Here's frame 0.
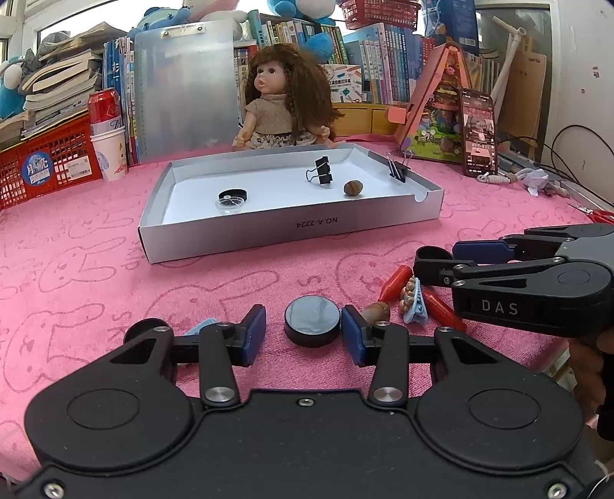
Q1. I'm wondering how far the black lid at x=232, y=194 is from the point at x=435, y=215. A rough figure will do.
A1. The actual distance between the point at x=435, y=215 and the black lid at x=232, y=194 is close to 24 cm.

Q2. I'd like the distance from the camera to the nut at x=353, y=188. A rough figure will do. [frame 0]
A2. The image puts the nut at x=353, y=188 at a depth of 33 cm.

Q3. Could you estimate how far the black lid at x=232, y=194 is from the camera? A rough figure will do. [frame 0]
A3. The distance between the lens and the black lid at x=232, y=194 is 34 cm.

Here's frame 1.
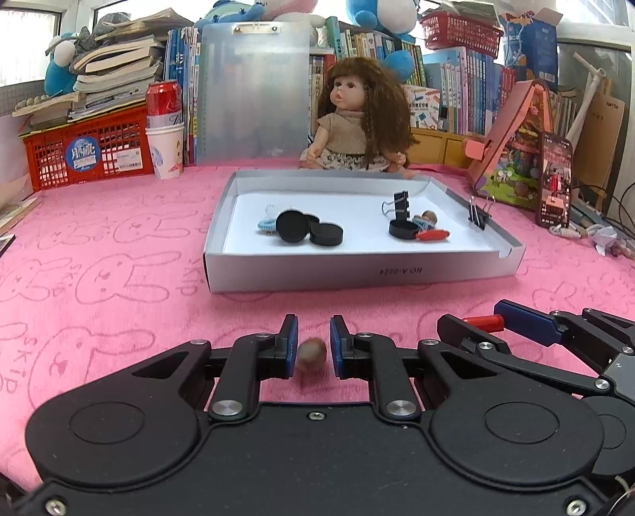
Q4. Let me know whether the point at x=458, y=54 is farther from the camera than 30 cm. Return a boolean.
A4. True

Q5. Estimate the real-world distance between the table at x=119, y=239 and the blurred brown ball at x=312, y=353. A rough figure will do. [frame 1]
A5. Measured point to point, the table at x=119, y=239 and the blurred brown ball at x=312, y=353 are 27 cm apart.

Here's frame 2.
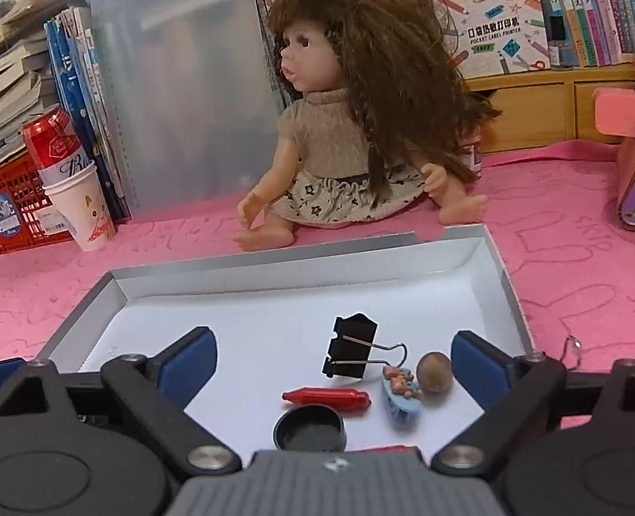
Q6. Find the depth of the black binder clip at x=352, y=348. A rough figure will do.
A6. From the lens, the black binder clip at x=352, y=348 is about 22 cm away.

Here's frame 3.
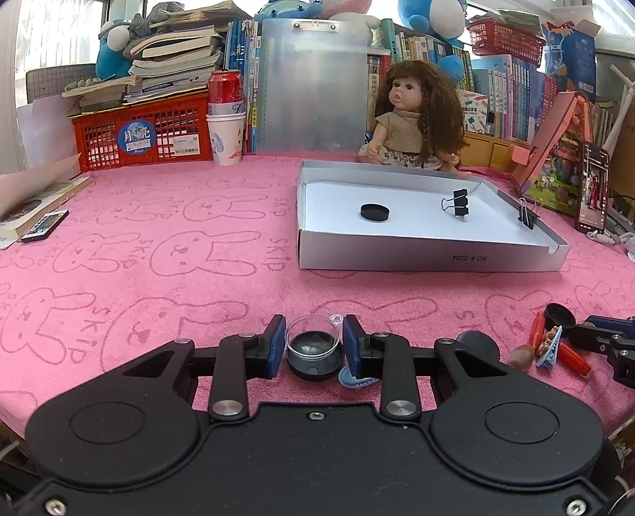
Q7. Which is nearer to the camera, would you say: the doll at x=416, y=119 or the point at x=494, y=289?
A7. Of the two, the doll at x=416, y=119 and the point at x=494, y=289, the one nearest the camera is the point at x=494, y=289.

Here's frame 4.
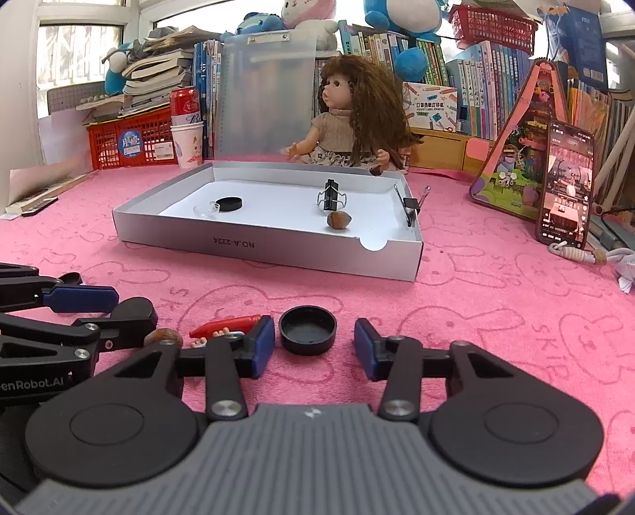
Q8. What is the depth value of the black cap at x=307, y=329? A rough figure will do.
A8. The camera is separated from the black cap at x=307, y=329 by 16 cm.

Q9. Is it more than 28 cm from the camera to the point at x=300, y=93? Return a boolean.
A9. True

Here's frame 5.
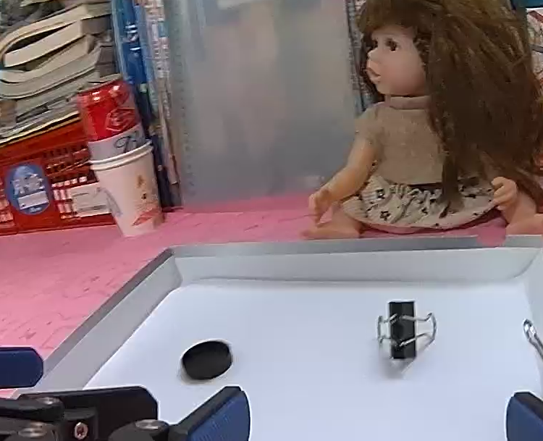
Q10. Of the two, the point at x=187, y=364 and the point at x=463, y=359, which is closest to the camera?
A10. The point at x=187, y=364 and the point at x=463, y=359 differ in depth, and the closer of them is the point at x=463, y=359.

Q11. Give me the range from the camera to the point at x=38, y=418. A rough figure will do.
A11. From where the picture was taken, the point at x=38, y=418 is about 14 cm away.

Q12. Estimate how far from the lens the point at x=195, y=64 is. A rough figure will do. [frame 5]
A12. The distance from the camera to the point at x=195, y=64 is 63 cm.

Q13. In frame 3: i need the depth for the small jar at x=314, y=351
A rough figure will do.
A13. From where the picture was taken, the small jar at x=314, y=351 is about 16 cm away.

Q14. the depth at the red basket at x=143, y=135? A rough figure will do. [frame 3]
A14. The estimated depth of the red basket at x=143, y=135 from the camera is 54 cm.

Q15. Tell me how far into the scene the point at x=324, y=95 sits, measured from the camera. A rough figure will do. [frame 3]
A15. The point at x=324, y=95 has a depth from the camera of 56 cm.

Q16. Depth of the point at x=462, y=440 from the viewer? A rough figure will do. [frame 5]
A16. The scene depth at the point at x=462, y=440 is 23 cm.

